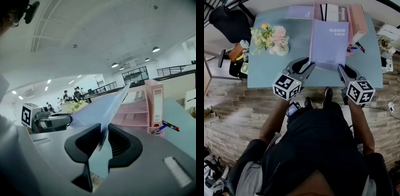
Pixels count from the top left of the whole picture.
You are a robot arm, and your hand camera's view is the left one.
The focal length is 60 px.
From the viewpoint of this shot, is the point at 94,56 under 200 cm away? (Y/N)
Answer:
N
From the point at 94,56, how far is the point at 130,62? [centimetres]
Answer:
417.7 cm
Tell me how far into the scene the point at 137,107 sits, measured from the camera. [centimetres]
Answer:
24.2 cm
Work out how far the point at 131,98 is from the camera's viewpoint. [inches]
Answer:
14.6 in
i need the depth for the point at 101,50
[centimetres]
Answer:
304.7 cm
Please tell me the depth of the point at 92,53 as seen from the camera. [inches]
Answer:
117.1 in
